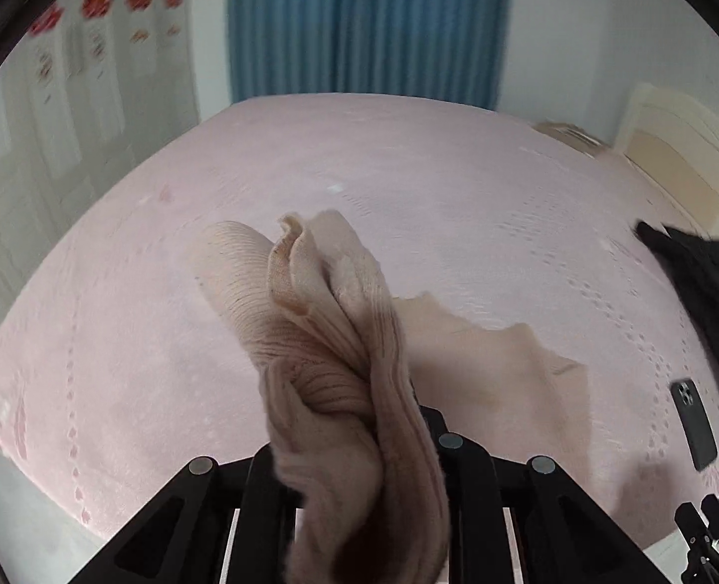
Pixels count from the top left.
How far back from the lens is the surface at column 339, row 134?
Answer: 80.6 cm.
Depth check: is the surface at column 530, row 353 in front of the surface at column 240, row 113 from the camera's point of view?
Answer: Yep.
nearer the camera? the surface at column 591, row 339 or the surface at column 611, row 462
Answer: The surface at column 611, row 462.
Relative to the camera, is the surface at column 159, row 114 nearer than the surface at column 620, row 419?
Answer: Nope.
